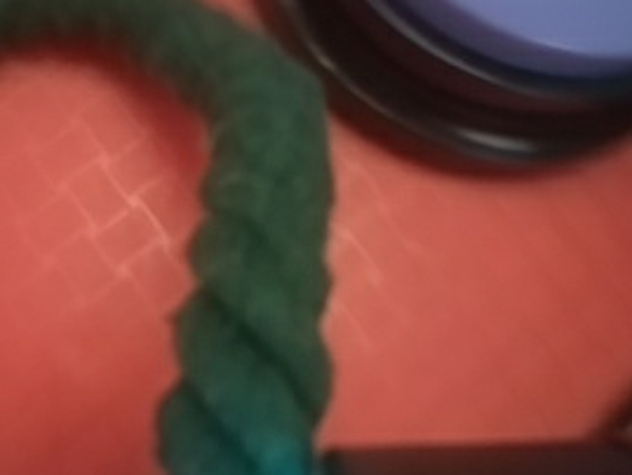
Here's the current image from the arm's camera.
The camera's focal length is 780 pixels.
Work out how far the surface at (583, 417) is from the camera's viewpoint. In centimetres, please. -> Looks like 13.8 cm.
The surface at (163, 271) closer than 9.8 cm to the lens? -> Nope.
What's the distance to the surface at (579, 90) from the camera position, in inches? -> It's about 4.6 in away.
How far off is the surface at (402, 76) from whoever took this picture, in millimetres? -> 121 mm, roughly.
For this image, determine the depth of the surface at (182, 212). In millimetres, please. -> About 129 mm.
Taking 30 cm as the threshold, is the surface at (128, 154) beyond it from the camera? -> Nope.
